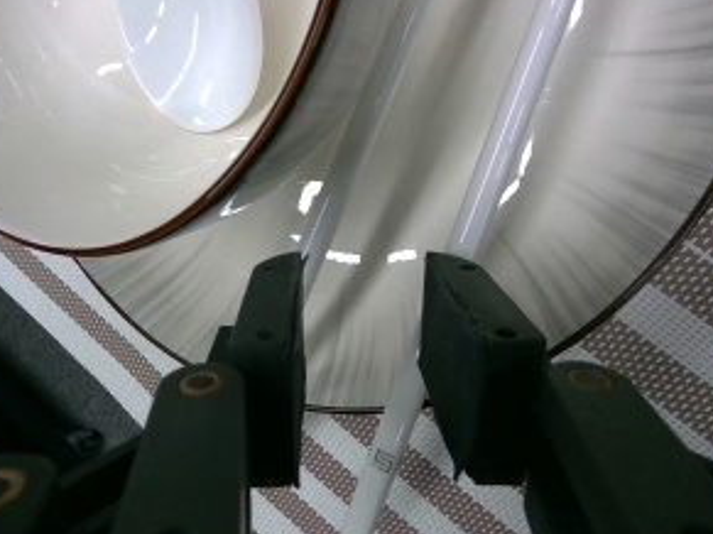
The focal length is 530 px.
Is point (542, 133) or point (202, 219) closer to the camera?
point (202, 219)

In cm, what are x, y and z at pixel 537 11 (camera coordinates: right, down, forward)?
(4.1, -5.8, 12.2)

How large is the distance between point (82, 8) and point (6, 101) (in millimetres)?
32

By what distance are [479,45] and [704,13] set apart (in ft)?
0.147

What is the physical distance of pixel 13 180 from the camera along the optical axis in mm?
111

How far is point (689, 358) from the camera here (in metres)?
0.135

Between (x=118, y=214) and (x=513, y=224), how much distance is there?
89 mm

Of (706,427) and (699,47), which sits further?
(706,427)

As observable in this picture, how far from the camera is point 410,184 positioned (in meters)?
0.142

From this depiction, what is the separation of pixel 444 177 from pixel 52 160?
9.5 centimetres

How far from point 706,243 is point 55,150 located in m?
0.155

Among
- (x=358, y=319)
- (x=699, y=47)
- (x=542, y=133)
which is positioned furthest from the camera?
(x=358, y=319)

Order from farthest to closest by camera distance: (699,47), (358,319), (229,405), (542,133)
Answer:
(358,319)
(542,133)
(699,47)
(229,405)

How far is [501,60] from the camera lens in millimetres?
127

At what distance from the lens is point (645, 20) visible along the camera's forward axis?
0.112 meters

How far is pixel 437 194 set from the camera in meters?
0.140

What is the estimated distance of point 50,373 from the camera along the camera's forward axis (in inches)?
43.79

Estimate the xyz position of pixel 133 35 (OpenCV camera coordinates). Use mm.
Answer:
(-56, -59, 130)

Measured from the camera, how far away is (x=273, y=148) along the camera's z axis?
78 mm

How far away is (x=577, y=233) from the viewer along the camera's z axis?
12.1 cm

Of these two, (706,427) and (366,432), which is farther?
(366,432)

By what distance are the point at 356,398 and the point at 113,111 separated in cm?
9.9

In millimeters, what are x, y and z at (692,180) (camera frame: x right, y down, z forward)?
(61, -16, 100)
